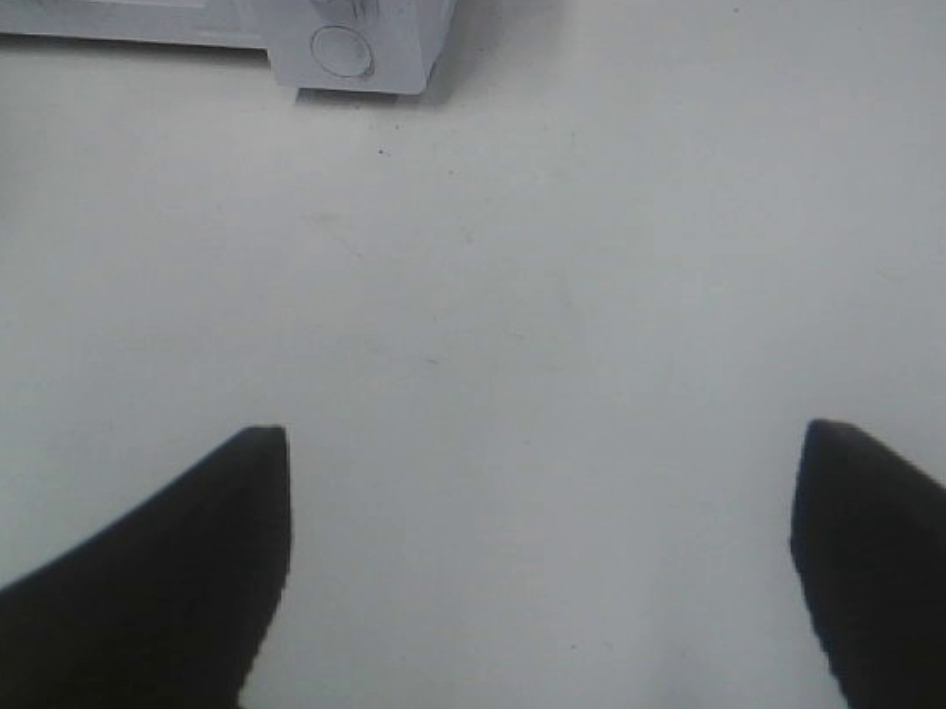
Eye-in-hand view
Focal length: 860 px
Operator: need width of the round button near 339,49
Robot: 3.5 centimeters.
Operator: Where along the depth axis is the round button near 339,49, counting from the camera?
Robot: 50.5 centimeters.
